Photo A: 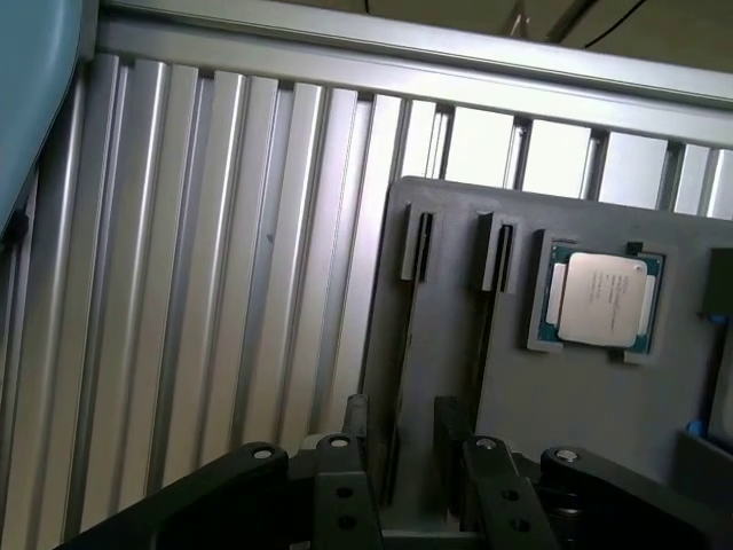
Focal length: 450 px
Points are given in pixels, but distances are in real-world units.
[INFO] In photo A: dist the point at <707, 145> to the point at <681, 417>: 0.14m.
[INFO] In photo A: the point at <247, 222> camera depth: 0.23m.
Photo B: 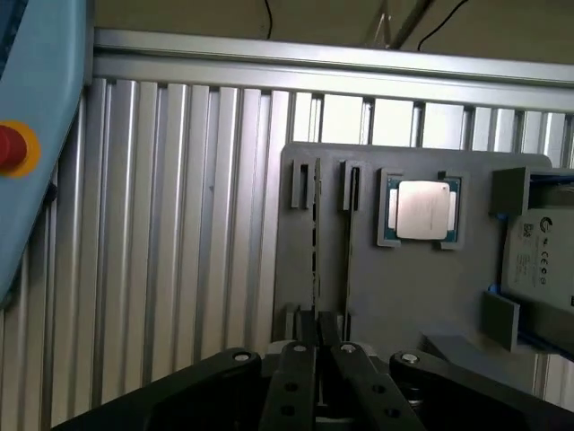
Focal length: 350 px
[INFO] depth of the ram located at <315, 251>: 0.27m.
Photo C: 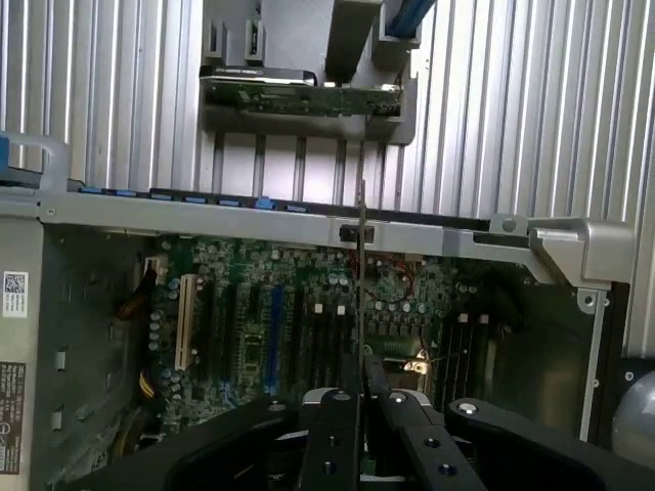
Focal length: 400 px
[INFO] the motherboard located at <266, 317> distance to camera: 0.38m.
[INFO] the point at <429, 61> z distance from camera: 0.40m.
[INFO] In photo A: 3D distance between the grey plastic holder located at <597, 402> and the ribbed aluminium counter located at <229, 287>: 0.19m.
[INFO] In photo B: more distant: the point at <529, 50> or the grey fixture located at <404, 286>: The point at <529, 50>.
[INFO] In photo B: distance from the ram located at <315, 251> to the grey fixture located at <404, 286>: 0.07m.
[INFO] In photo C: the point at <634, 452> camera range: 0.42m.
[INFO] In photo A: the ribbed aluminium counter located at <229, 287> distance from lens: 0.23m.
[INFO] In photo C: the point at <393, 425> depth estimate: 0.09m.
